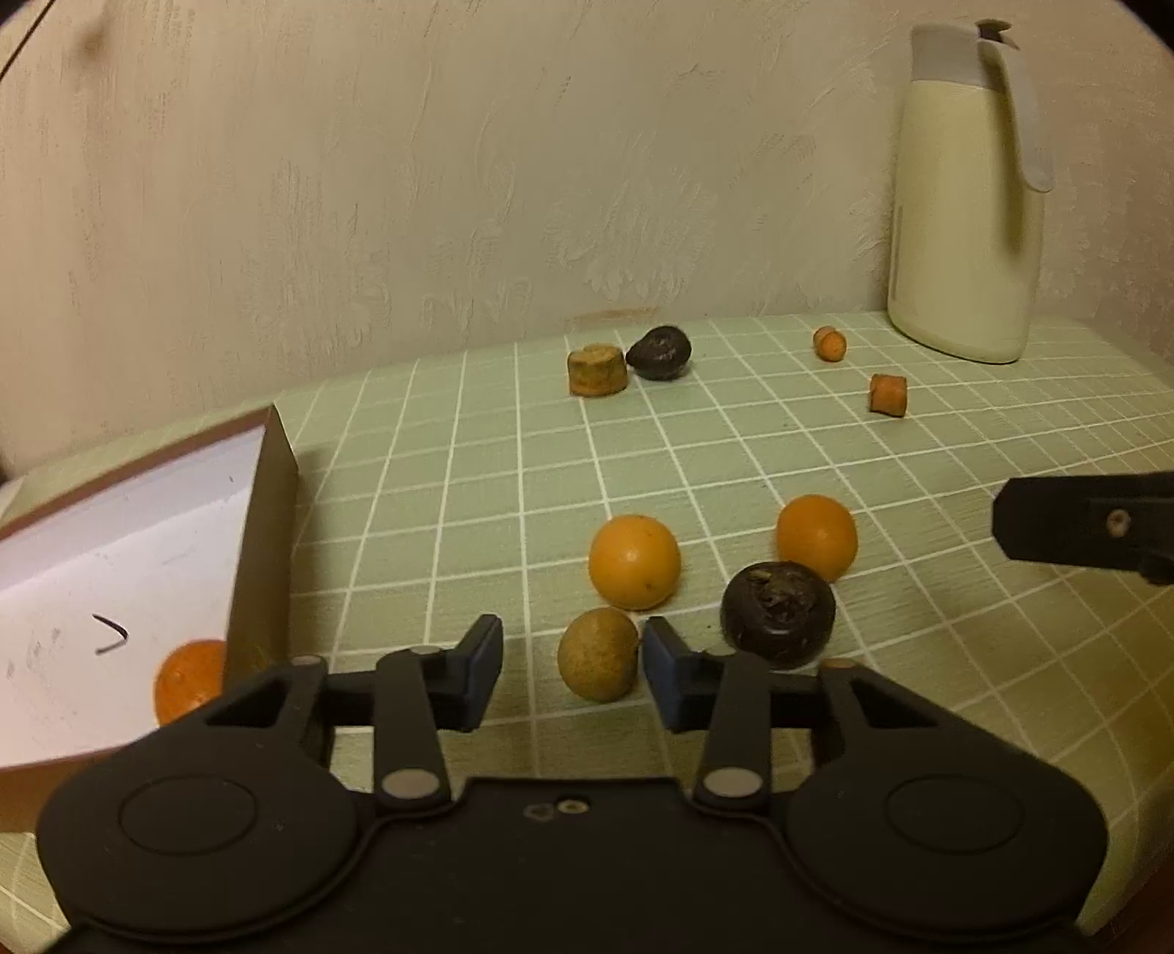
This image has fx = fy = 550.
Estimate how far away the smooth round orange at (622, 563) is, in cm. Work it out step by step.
True size: about 3.2 cm
Edges: (586, 563), (682, 563)
Apparent size = 682 - 586 = 96 px
Distance from the camera = focal length * true size / apparent size = 550 * 3.2 / 96 = 18.3 cm
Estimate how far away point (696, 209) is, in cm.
38.4
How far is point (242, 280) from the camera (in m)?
0.37
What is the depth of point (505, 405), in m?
0.33
